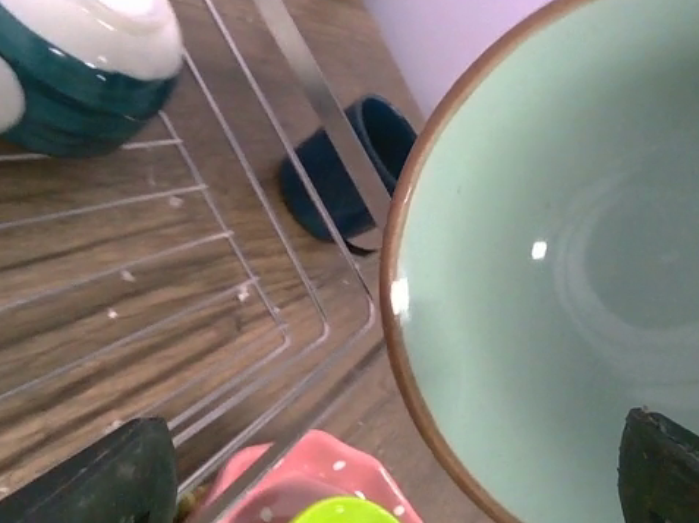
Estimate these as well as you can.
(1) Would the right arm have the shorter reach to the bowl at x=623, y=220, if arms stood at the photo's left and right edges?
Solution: yes
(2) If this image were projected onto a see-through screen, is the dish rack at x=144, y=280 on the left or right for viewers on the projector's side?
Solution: left
